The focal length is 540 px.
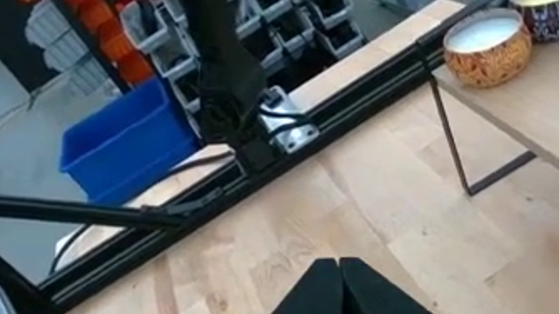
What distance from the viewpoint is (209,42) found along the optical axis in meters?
0.606

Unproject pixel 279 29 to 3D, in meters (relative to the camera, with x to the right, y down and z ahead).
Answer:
(0.000, -0.543, 2.341)

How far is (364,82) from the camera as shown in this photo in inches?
30.09

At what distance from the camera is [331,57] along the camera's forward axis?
2404 mm

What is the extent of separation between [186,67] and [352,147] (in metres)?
1.678

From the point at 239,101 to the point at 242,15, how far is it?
1.663 metres

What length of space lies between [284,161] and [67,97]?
3616 mm

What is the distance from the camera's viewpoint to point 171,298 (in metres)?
0.636

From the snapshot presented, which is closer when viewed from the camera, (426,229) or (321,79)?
(426,229)

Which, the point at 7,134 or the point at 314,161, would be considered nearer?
the point at 314,161

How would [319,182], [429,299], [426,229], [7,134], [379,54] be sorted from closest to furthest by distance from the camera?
[429,299]
[426,229]
[319,182]
[379,54]
[7,134]

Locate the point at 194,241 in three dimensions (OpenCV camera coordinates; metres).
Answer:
(-0.111, 0.111, 0.701)

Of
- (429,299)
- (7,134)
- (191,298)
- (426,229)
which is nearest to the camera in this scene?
(429,299)

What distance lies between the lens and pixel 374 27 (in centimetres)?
273.5

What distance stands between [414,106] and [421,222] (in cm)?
20.9

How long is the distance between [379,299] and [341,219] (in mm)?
527

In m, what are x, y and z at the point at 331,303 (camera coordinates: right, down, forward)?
(0.008, 0.022, 0.080)

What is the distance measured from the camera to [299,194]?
67.4 centimetres

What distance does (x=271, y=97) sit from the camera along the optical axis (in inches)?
32.72

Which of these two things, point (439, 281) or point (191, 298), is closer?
point (439, 281)

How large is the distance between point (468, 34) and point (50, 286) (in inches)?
24.58

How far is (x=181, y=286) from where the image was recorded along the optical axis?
0.642 metres

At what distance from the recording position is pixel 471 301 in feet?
1.480
